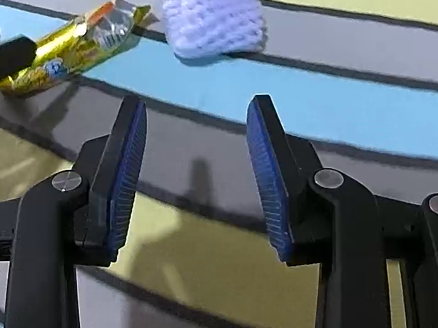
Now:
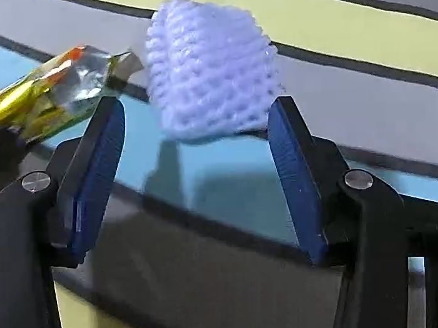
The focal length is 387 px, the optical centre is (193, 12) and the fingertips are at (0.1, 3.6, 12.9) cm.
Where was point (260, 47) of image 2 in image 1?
out of view
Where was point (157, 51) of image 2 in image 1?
[170, 0]
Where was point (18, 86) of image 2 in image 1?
[61, 31]
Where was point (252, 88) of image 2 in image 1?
[241, 20]
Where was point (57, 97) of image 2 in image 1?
[92, 37]
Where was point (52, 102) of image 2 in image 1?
[88, 41]
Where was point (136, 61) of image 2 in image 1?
[153, 17]
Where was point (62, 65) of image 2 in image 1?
[97, 16]
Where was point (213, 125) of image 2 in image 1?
[212, 44]
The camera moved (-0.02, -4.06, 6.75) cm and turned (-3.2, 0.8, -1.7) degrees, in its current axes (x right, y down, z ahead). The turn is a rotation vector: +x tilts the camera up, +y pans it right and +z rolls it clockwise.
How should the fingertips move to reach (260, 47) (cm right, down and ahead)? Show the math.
Match in image 1: out of view, so can't triangulate
Depth ≈ 17.4 cm
Right of the camera = (x − centre x) × depth ÷ focal length = (260 − 193) × 17.4 ÷ 387 = 3.0 cm
Down from the camera = (y − centre y) × depth ÷ focal length = (47 − 12) × 17.4 ÷ 387 = 1.6 cm
Offset = (right, down, depth) − fingertips = (3.0, 1.6, 17.4) − (0.1, 3.6, 12.9) = (2.9, -2.0, 4.5) cm
Between the fingers? no
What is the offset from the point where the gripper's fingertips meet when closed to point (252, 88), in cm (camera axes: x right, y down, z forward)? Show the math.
Match in image 1: (241, 20)
Lens distortion: small
With the camera's turn undone = (241, 20) rotated by (3.2, -0.8, 1.7) degrees = (236, 0)
Parallax in y = 0 − 88 = -88 px
Pixels from centre = 0 − 12 = -12 px
Depth = (focal length × move down − pixels from centre × move ahead) ÷ parallax = (387 × (-4.06) − (-12) × 6.75) ÷ (-88) = (-1571.22 − (-81)) ÷ (-88) = -1490.22 ÷ (-88) = 16.9 cm
Right of the camera = (x − centre x) × depth ÷ focal length = (252 − 193) × 16.9 ÷ 387 = 2.6 cm
Down from the camera = (y − centre y) × depth ÷ focal length = (88 − 12) × 16.9 ÷ 387 = 3.3 cm
Offset = (right, down, depth) − fingertips = (2.6, 3.3, 16.9) − (0.1, 3.6, 12.9) = (2.5, -0.3, 4.0) cm
Between the fingers? no
